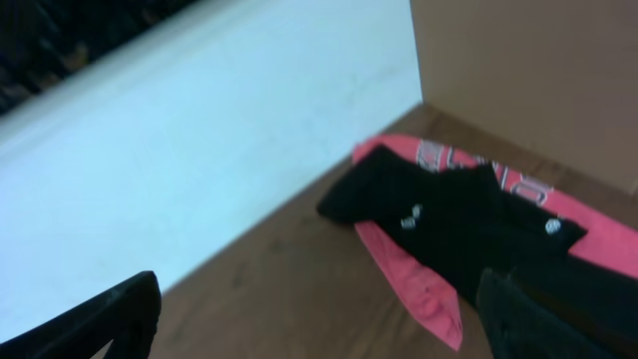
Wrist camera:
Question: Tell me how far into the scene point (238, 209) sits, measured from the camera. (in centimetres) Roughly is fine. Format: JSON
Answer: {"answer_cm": 62}

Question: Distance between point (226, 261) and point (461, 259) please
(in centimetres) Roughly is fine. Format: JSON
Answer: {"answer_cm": 42}

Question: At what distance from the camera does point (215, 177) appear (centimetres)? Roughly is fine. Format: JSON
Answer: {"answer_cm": 56}

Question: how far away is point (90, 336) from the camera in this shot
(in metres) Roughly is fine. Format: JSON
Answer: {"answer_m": 0.07}

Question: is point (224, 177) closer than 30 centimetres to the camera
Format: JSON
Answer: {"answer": false}

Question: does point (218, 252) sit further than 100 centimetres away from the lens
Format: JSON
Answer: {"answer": false}

